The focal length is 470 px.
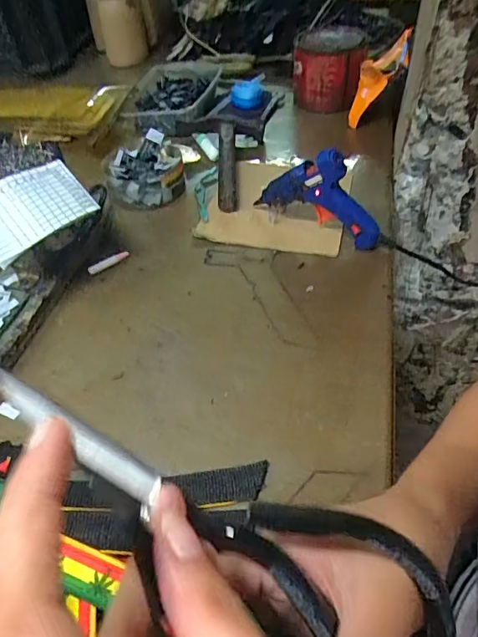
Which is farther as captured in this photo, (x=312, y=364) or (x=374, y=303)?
(x=374, y=303)

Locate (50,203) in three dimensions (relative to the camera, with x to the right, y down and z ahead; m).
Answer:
(-0.168, -0.102, 0.422)

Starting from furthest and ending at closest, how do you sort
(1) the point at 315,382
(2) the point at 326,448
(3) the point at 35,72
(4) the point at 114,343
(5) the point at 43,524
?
(3) the point at 35,72 → (4) the point at 114,343 → (1) the point at 315,382 → (2) the point at 326,448 → (5) the point at 43,524

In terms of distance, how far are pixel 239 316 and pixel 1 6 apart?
31.71 inches

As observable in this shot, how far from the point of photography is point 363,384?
1.259 feet

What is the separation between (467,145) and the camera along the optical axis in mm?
437

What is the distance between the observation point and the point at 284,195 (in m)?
0.51

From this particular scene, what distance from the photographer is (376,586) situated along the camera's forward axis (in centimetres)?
17.5

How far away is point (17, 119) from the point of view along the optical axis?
0.69m

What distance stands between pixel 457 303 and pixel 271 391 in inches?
12.57

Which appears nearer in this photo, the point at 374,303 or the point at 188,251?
the point at 374,303

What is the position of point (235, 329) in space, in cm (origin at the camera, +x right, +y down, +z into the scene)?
(-0.3, 1.0, 43.4)

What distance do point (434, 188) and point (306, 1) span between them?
0.51 meters

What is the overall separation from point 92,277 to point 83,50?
2.278ft

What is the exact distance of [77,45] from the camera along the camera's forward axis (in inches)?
37.20

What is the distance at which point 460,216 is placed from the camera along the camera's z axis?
49.4 centimetres

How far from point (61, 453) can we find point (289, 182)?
0.43 m

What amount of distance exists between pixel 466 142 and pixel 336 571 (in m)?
0.40

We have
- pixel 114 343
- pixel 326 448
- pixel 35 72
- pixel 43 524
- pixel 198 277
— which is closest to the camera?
pixel 43 524

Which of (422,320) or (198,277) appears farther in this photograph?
(422,320)

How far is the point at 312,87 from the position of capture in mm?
742

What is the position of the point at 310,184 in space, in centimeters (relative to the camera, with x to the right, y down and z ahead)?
(7.2, -13.4, 47.3)

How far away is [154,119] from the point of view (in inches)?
27.20
